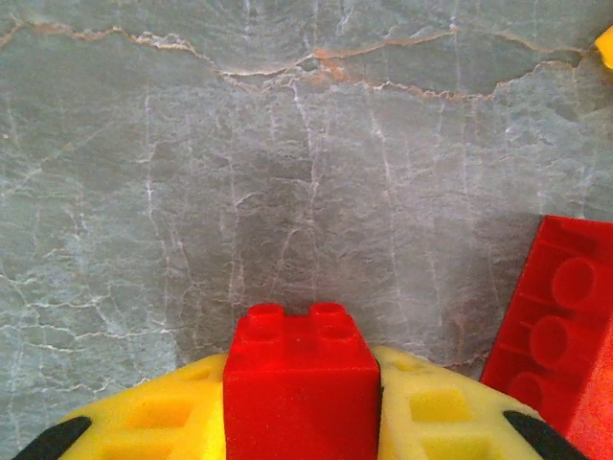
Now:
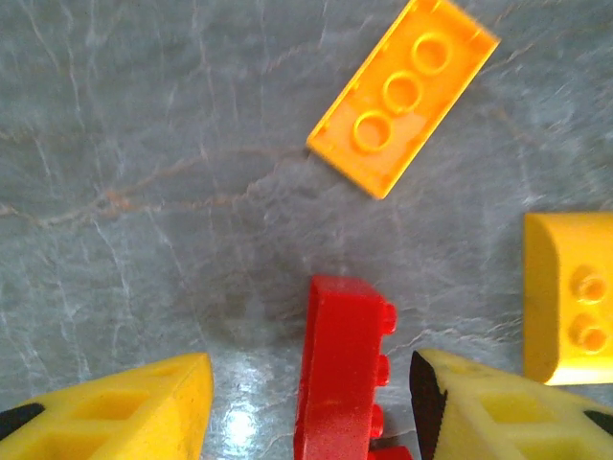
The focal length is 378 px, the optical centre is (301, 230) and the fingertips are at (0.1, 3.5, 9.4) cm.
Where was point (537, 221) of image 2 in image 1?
out of view
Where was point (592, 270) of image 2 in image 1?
out of view
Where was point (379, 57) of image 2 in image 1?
out of view
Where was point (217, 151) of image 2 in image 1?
[471, 30]
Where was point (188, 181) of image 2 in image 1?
[425, 60]
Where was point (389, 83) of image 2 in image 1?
out of view
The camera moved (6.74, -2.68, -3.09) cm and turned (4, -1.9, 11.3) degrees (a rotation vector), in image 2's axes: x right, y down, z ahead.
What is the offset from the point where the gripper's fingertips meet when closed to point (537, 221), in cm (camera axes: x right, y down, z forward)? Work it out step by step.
In image 1: out of view, so can't triangulate
Estimated depth ≈ 13.2 cm
Right of the camera = (x - centre x) · depth / focal length = (537 - 301) · 13.2 / 378 = 8.2 cm
Down from the camera = (y - centre y) · depth / focal length = (221 - 230) · 13.2 / 378 = -0.3 cm
Offset = (right, down, depth) - fingertips = (8.2, -0.3, 13.2) - (0.1, 3.5, 9.4) = (8.1, -3.8, 3.8) cm
Would closing now pinch that exact spot? no
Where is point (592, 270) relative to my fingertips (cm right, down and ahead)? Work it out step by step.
In image 1: out of view, so can't triangulate
Estimated depth ≈ 12.1 cm
Right of the camera = (x - centre x) · depth / focal length = (592 - 301) · 12.1 / 378 = 9.3 cm
Down from the camera = (y - centre y) · depth / focal length = (270 - 230) · 12.1 / 378 = 1.3 cm
Offset = (right, down, depth) - fingertips = (9.3, 1.3, 12.1) - (0.1, 3.5, 9.4) = (9.2, -2.2, 2.7) cm
Would closing now pinch that exact spot? no
